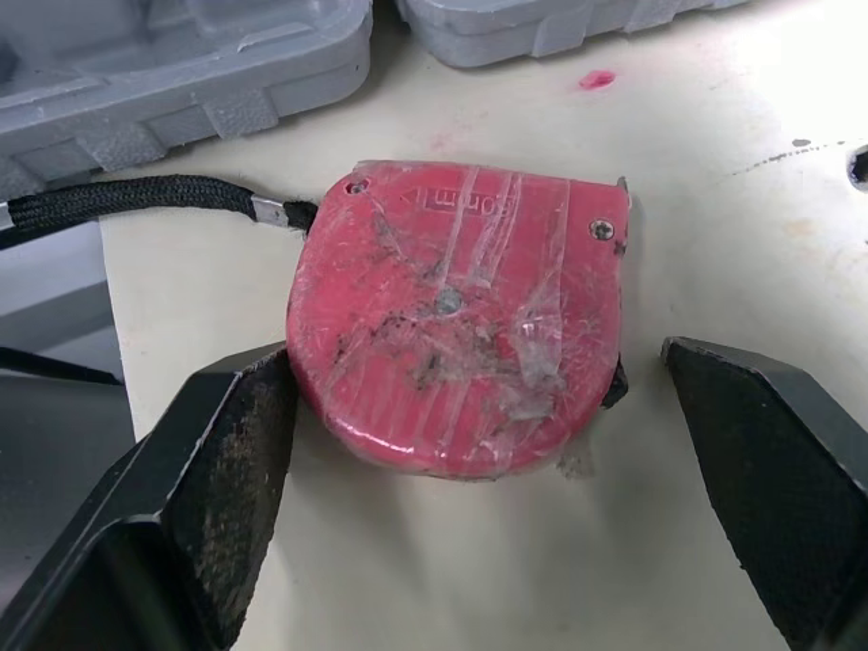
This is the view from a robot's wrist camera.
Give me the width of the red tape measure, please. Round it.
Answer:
6 cm.
